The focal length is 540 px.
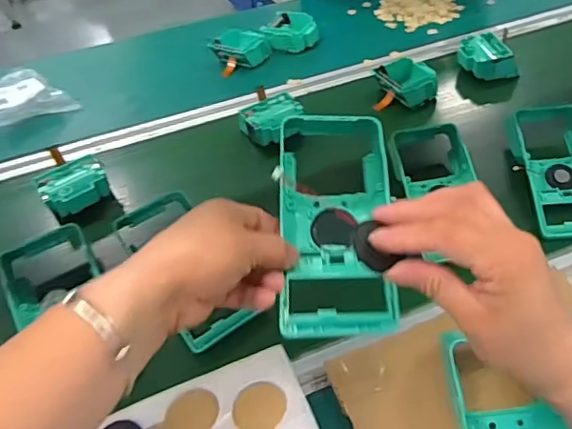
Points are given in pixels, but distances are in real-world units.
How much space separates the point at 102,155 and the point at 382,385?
487 mm

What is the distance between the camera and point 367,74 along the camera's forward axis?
0.804m

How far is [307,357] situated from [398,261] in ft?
0.766

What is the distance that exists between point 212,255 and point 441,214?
13.2cm

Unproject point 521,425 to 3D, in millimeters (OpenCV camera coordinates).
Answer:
(186, 166, 418)

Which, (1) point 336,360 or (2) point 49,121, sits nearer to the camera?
(1) point 336,360

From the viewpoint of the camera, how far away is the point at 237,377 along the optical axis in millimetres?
378

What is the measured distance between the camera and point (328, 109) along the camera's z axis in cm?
81.2

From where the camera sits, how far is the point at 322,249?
0.392 m

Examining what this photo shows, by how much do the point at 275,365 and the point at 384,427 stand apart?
0.125 m

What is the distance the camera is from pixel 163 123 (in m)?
0.846

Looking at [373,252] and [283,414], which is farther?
[283,414]

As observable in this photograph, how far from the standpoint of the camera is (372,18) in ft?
3.210

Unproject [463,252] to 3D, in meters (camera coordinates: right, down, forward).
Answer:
(0.093, 0.020, 0.276)

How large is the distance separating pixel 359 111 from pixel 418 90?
10.3 cm

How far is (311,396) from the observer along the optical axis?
473mm

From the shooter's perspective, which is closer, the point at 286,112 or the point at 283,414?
the point at 283,414

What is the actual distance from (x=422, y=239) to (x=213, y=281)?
0.121 meters

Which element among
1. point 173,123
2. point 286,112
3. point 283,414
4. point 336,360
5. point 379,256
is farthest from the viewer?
point 173,123

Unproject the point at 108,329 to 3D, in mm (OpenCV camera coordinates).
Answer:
(-87, 56, 283)

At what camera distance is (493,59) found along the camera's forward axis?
0.758 m

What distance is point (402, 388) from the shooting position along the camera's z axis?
1.507 ft

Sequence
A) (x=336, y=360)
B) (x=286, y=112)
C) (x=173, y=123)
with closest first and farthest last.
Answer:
(x=336, y=360) < (x=286, y=112) < (x=173, y=123)
